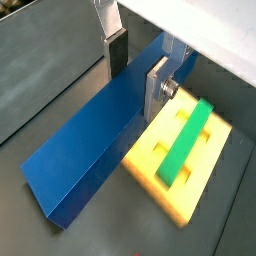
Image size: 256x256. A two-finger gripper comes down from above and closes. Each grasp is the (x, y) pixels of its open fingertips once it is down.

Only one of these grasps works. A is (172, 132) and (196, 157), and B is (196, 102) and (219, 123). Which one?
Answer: A

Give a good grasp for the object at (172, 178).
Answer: [[175, 133], [196, 151]]

